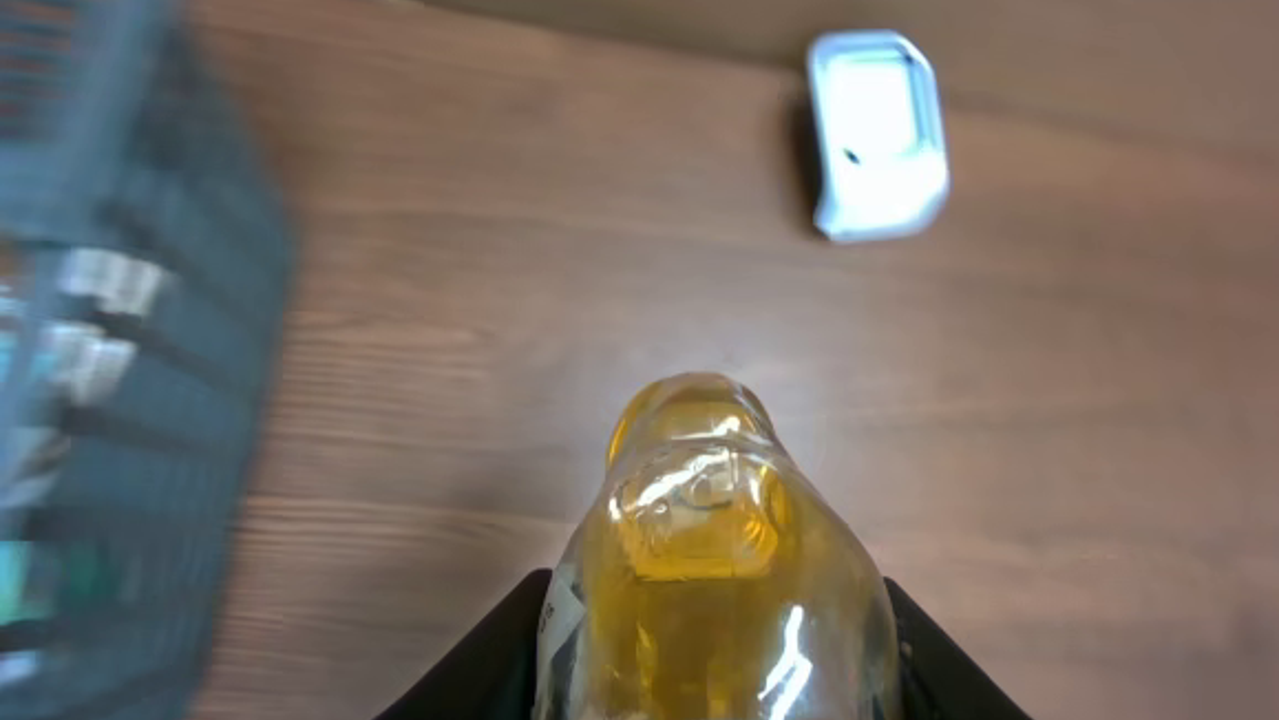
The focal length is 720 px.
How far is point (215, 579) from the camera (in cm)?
42.3
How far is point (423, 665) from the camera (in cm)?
44.8
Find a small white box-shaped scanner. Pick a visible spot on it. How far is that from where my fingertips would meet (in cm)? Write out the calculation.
Where the fingertips would meet: at (702, 611), depth ~ 9.5 cm
Small white box-shaped scanner: at (878, 131), depth ~ 51.7 cm
Ahead = object depth - fingertip depth = 51.7 - 9.5 = 42.2 cm
Right of the fingertips ~ 12.3 cm
Down from the fingertips ~ -19.7 cm
Distance = sqrt(ahead**2 + right**2 + down**2) = sqrt(42.2**2 + 12.3**2 + (-19.7)**2) = 48.2 cm
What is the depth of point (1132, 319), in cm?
61.6
